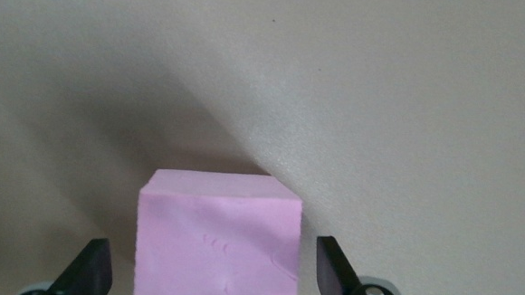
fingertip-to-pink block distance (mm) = 39
